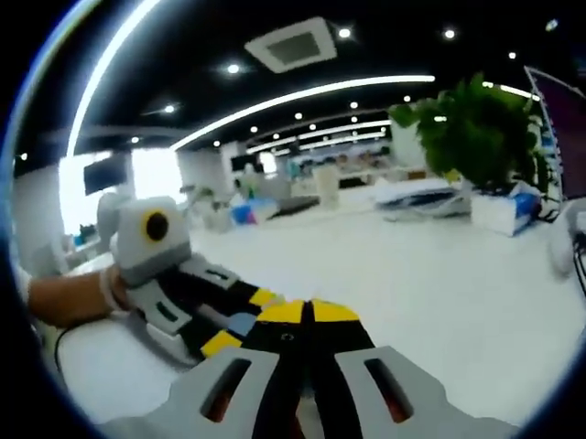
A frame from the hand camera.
Ranking pixel (441, 165) and pixel (249, 224) by distance from the camera, which comes out farther? Return JSON.
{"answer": "pixel (249, 224)"}
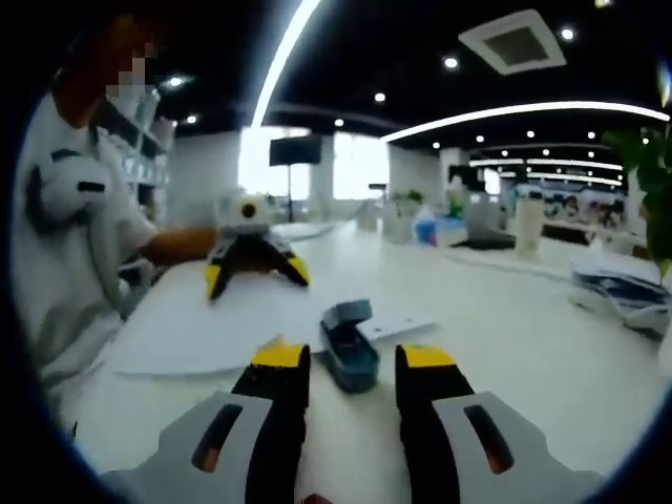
Ranking pixel (385, 249) and pixel (342, 386) by distance from the camera, which comes out farther? Return JSON.
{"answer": "pixel (385, 249)"}
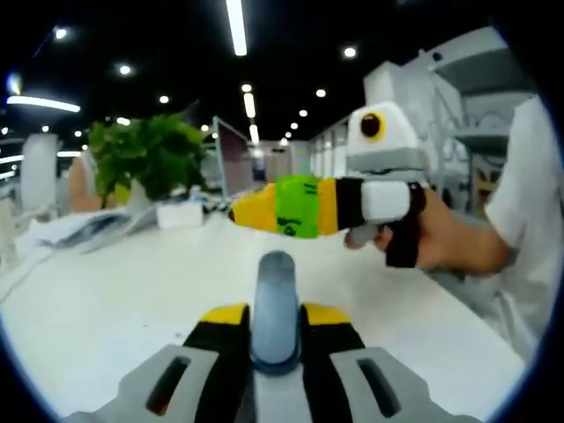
Ranking pixel (337, 151) and pixel (212, 305) by distance from the camera, which comes out farther? Return JSON.
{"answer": "pixel (337, 151)"}
